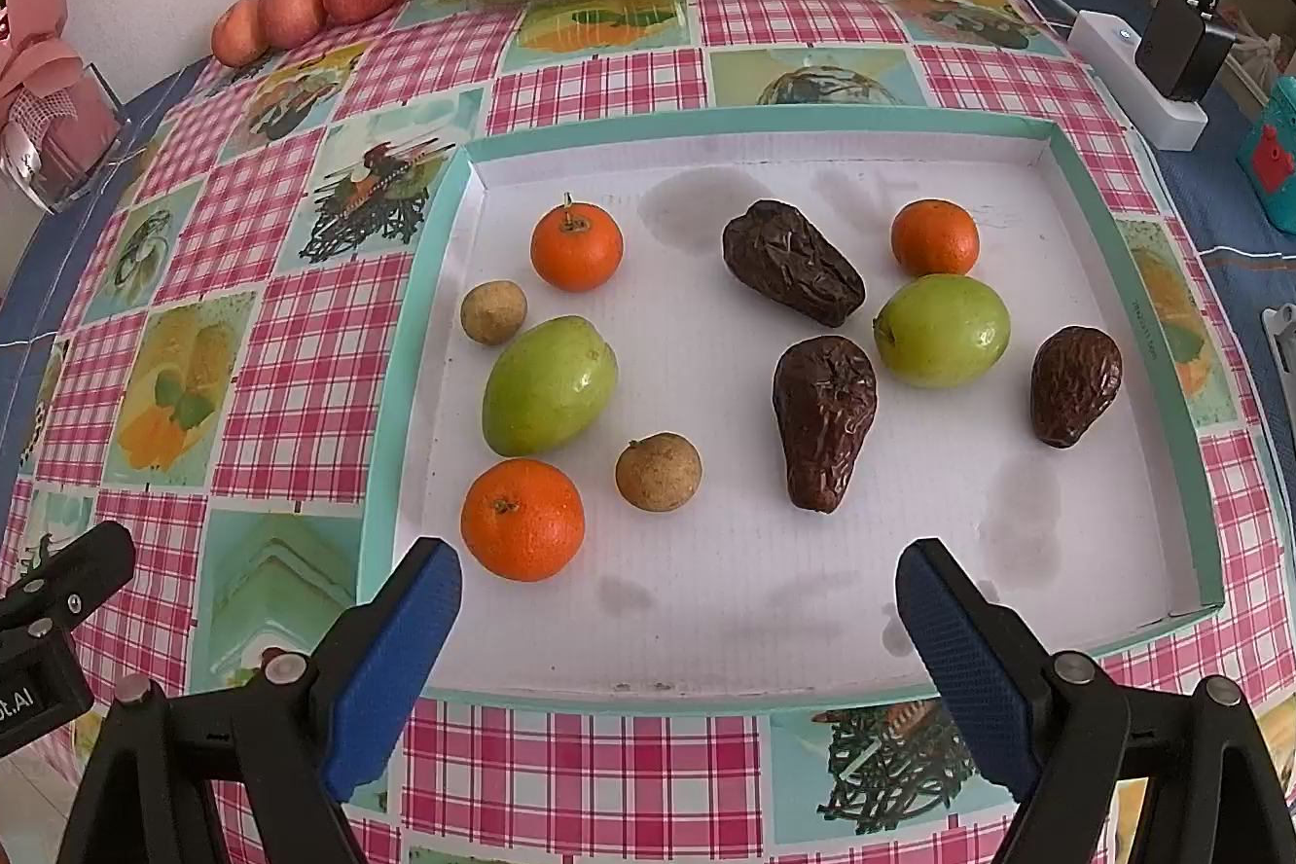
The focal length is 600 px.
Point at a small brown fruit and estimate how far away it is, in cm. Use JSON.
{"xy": [658, 471], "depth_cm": 18.0}
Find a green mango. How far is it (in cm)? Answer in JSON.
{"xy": [550, 383], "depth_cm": 18.6}
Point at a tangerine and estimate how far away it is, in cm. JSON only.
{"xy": [522, 515], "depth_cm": 16.9}
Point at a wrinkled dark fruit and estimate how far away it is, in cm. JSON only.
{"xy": [772, 247], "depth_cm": 20.4}
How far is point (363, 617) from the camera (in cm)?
7.8
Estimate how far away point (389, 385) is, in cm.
19.8
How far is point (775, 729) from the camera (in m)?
0.165
